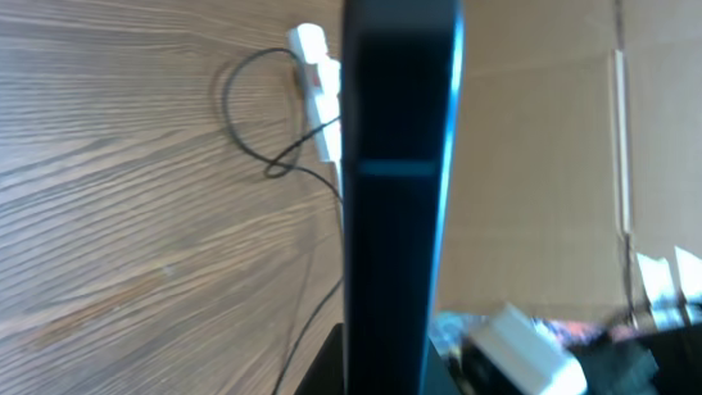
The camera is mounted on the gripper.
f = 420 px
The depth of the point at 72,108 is 0.355 m.
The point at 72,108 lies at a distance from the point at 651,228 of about 1.001 m.
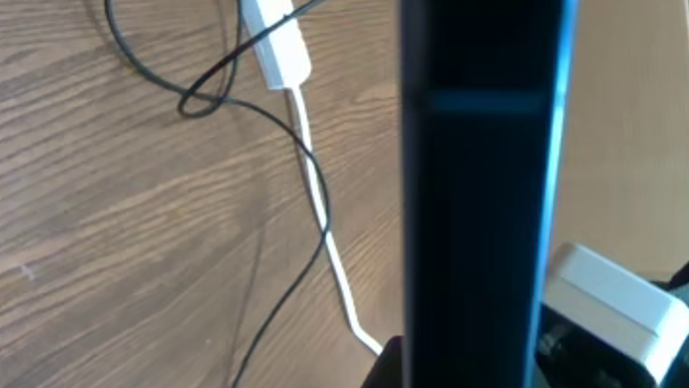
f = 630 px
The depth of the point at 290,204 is 0.689 m.
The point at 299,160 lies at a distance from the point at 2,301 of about 0.345 m.
